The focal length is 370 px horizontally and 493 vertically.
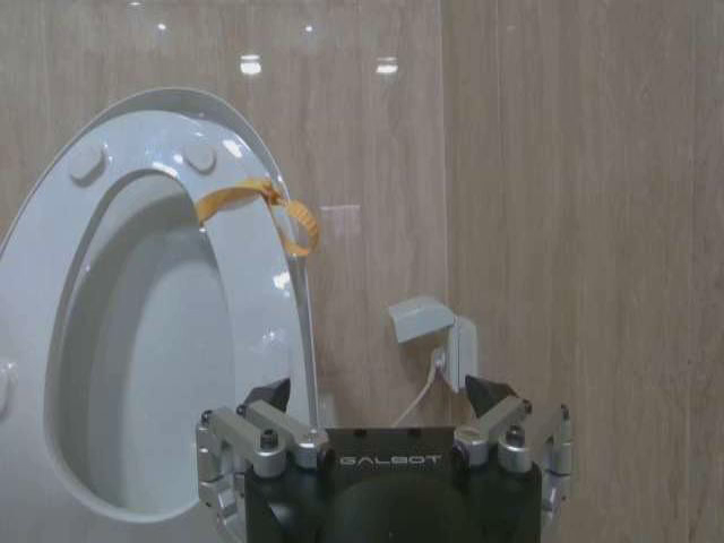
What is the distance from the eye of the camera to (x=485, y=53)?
0.595m

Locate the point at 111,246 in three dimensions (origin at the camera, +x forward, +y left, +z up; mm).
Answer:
(449, 314, 29)

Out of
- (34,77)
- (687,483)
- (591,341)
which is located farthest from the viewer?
(34,77)

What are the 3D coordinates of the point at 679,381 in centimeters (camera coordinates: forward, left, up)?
(28.1, -24.7, -6.2)

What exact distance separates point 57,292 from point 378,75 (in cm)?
63.4

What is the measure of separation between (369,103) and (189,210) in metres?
0.445

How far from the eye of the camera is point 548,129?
0.438 meters

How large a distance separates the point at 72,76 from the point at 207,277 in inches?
19.80

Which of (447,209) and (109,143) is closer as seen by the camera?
(109,143)

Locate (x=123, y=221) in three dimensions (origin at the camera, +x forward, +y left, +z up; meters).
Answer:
(0.453, 0.301, 0.052)

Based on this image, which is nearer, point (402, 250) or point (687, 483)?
point (687, 483)

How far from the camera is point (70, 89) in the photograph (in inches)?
27.72

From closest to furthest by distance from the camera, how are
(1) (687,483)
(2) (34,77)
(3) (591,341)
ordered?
(1) (687,483)
(3) (591,341)
(2) (34,77)

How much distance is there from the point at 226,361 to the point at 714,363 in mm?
496

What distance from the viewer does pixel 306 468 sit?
4.73 inches

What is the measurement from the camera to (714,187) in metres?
0.250

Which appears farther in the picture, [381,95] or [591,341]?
[381,95]

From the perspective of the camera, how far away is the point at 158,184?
0.452 m

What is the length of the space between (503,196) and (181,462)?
540mm

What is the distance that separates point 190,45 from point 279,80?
184 mm

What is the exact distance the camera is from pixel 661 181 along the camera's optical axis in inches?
11.40

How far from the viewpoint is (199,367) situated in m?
0.491

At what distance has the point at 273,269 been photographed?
0.423 meters
